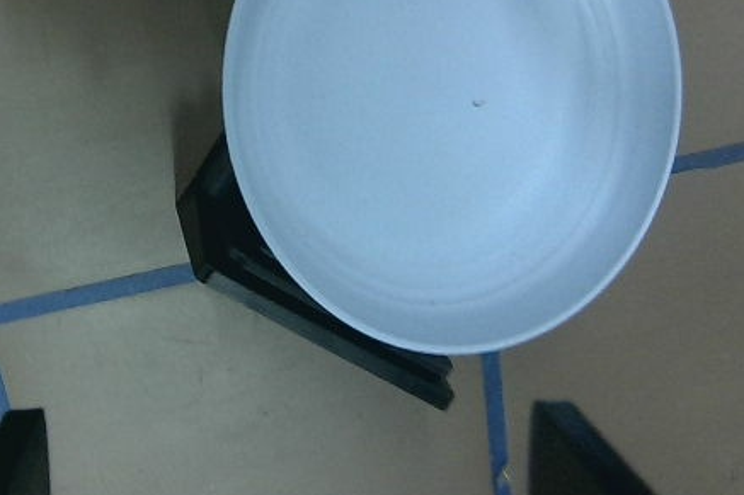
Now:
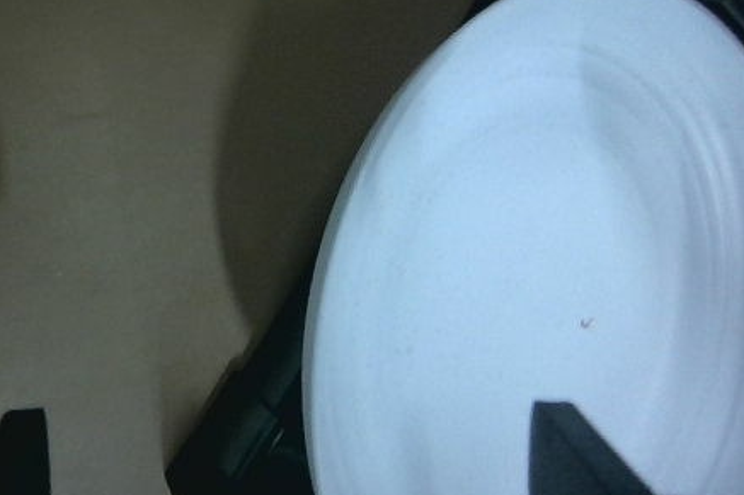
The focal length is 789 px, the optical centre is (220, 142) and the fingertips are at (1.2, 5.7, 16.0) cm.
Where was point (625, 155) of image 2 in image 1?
out of view
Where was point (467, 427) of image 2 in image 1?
[373, 163]
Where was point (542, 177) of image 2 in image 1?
out of view
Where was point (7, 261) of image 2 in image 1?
[66, 33]
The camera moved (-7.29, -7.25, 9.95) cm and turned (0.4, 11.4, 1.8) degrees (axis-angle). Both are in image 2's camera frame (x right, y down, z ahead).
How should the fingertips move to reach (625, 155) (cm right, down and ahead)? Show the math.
Match in image 1: out of view, so can't triangulate
Depth by eye ≈ 24.8 cm
Right of the camera = (x − centre x) × depth ÷ focal length = (625 − 220) × 24.8 ÷ 789 = 12.7 cm
Down from the camera = (y − centre y) × depth ÷ focal length = (155 − 142) × 24.8 ÷ 789 = 0.4 cm
Offset = (right, down, depth) − fingertips = (12.7, 0.4, 24.8) − (1.2, 5.7, 16.0) = (11.5, -5.3, 8.8) cm
If I closed now, would that point be between the fingertips? no
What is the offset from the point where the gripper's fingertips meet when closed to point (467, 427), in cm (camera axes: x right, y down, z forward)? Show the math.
Match in image 1: (373, 163)
Lens distortion: small
With the camera's turn undone = (373, 163) rotated by (-0.4, -11.4, -1.8) degrees = (215, 166)
Shift in y = 166 − 427 = -261 px
Pixels from centre = 166 − 142 = 24 px
Depth = (focal length × move down − pixels from centre × move ahead) ÷ shift = (789 × (-7.25) − 24 × 9.95) ÷ (-261) = (-5720.25 − 238.8) ÷ (-261) = -5959.05 ÷ (-261) = 22.8 cm
Right of the camera = (x − centre x) × depth ÷ focal length = (467 − 220) × 22.8 ÷ 789 = 7.1 cm
Down from the camera = (y − centre y) × depth ÷ focal length = (427 − 142) × 22.8 ÷ 789 = 8.2 cm
Offset = (right, down, depth) − fingertips = (7.1, 8.2, 22.8) − (1.2, 5.7, 16.0) = (5.9, 2.5, 6.8) cm
If I closed now, would that point be between the fingertips? no
